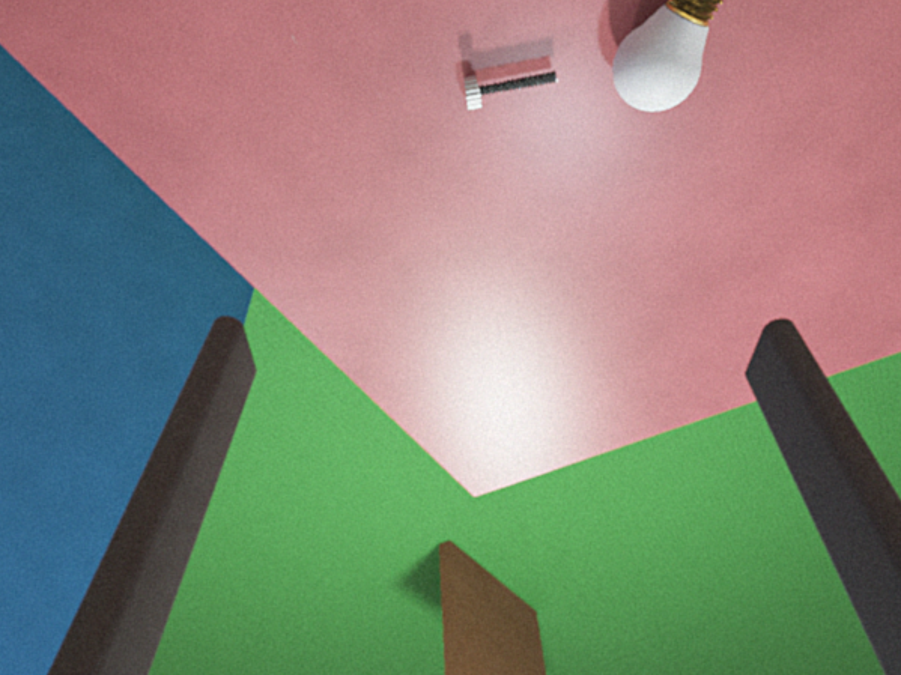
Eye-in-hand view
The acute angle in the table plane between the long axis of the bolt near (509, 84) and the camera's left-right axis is 10 degrees.
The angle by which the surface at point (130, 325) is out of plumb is 0 degrees.
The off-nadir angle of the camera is 46 degrees.
